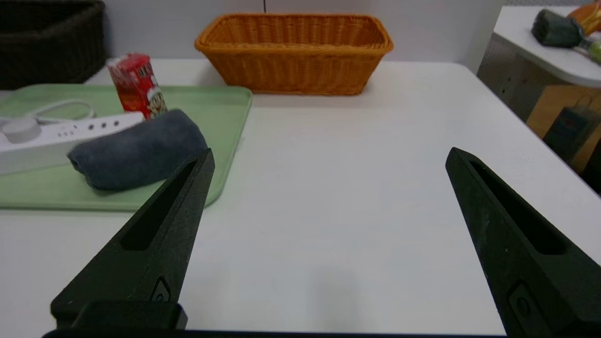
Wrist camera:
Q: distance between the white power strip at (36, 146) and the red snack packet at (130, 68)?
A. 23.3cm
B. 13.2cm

B.

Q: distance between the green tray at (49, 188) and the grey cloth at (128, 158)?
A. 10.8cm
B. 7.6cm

A.

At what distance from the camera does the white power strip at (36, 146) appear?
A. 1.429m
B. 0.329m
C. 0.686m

B.

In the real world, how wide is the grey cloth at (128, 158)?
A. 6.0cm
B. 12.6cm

A.

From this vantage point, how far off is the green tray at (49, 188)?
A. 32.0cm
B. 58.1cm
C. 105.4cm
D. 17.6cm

A.

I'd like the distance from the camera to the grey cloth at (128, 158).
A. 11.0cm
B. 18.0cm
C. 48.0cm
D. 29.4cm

D.

